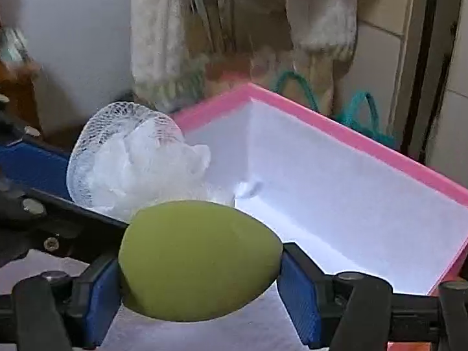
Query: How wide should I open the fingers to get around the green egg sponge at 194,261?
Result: 4.5 cm.
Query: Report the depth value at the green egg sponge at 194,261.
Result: 12.7 cm.
